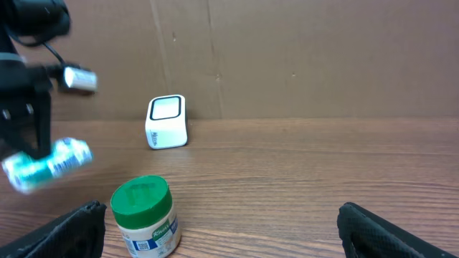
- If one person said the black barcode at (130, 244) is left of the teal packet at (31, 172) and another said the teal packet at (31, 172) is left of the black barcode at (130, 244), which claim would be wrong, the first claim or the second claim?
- the first claim
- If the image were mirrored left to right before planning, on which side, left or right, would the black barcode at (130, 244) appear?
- right
